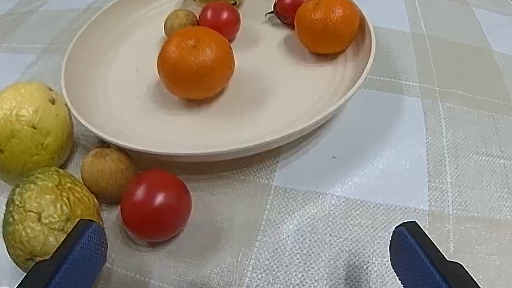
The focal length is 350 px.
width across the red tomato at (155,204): 2.9 cm
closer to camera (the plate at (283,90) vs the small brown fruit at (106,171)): the small brown fruit
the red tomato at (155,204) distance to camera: 13.1 cm
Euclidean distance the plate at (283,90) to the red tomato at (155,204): 10.3 cm
